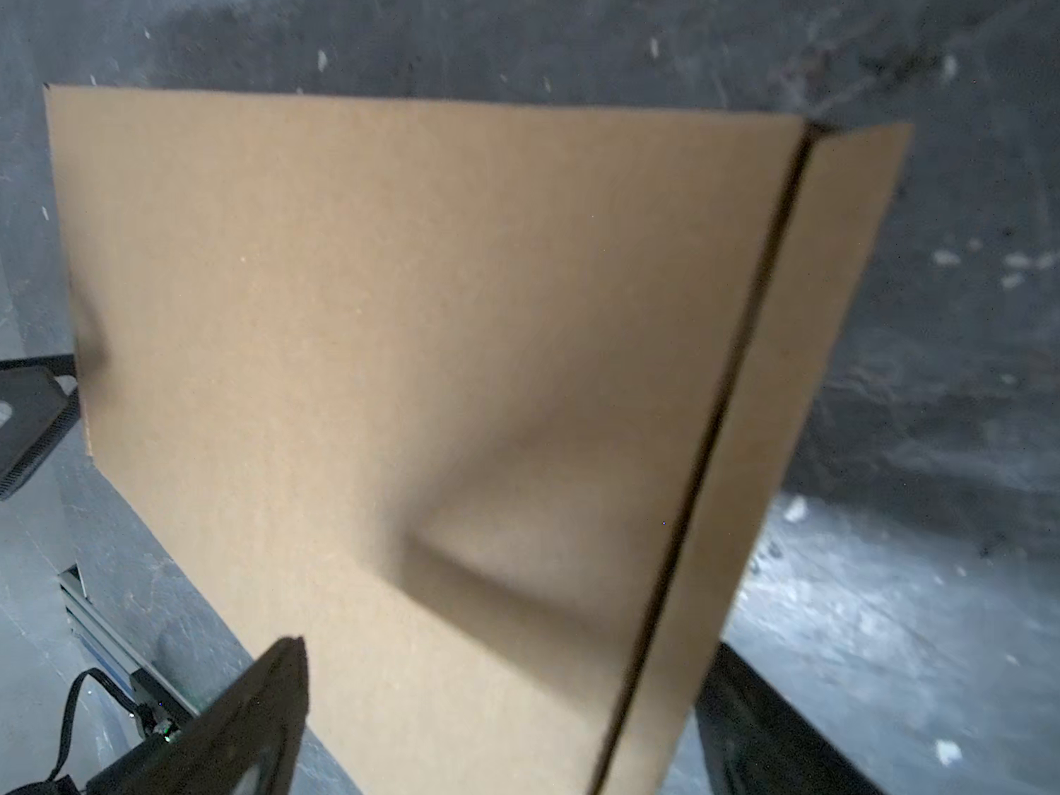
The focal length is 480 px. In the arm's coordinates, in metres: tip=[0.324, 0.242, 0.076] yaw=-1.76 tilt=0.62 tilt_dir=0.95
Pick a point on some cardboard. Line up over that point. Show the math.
Cardboard: pixel (443, 396)
Spot straight below the gripper: (508, 661)
Error right in the picture ≈ -0.015 m
Error up in the picture ≈ 0.049 m
Picture right, in the arm's axes = (cos(yaw), sin(yaw)) = (cos(-1.76), sin(-1.76)) = (-0.188, -0.982)
Picture up, in the arm's axes = (-sin(yaw), cos(yaw)) = (0.982, -0.188)
Move = error right × picture right + error up × picture up = -0.015 × (-0.188, -0.982) + 0.049 × (0.982, -0.188) = (0.051, 0.006) m
Goal = tip + move = (0.324, 0.242) + (0.051, 0.006) = (0.375, 0.248) m
Distance to move = √(0.051² + 0.006²) = 0.051 m
Lined up before the move (within 0.02 m)? 0.051 ≥ 0.02, so no
